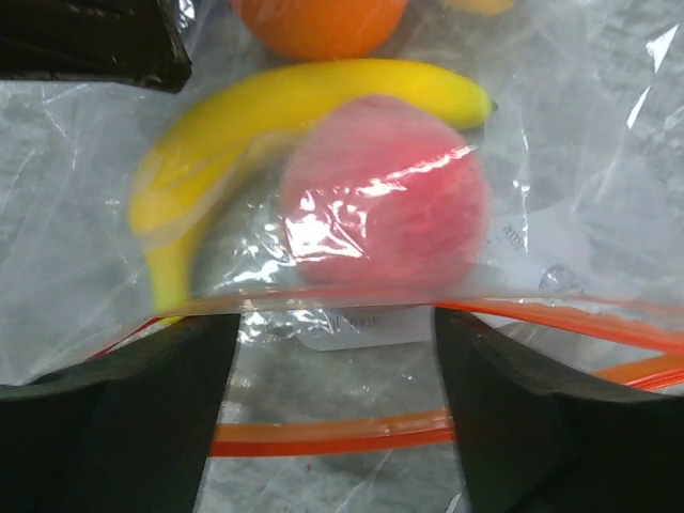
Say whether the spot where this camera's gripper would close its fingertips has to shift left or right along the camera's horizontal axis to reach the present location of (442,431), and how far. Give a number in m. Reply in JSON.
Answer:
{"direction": "right", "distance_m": 0.044}

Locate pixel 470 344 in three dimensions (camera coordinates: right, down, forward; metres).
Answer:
(0.030, 0.023, 0.105)

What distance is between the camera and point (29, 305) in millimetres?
186

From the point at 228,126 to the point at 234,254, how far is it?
5.5 cm

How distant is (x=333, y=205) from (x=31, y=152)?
160 mm

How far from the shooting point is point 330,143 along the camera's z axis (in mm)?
147

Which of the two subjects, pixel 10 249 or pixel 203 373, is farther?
pixel 10 249

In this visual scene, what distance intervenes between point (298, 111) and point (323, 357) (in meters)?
0.102

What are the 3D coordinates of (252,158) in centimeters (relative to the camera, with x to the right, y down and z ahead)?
(-4.0, -3.9, 17.0)

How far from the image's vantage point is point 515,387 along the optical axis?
76 mm

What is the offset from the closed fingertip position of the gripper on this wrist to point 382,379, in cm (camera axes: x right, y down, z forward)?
(1.9, 3.5, 3.0)

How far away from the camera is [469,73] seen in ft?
0.653

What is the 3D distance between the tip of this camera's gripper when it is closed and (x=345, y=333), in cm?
3.7

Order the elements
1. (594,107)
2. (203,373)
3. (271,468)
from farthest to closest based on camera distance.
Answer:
(594,107)
(271,468)
(203,373)

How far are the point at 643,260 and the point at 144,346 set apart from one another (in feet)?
0.654

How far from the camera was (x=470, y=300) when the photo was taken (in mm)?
179

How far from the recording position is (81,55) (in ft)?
0.422

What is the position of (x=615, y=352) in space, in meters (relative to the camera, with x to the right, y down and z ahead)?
(0.114, 0.042, 0.179)

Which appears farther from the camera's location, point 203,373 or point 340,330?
point 340,330

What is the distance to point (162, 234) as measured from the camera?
0.168 metres

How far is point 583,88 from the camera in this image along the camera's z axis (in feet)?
0.647

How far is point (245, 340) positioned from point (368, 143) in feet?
0.325

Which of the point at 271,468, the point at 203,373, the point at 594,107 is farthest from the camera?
the point at 594,107

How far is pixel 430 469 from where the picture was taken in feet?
0.569

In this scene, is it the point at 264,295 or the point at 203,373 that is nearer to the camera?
the point at 203,373

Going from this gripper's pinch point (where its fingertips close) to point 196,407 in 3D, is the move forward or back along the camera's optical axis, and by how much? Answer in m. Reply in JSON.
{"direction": "back", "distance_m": 0.039}

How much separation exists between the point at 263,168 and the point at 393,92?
62 millimetres
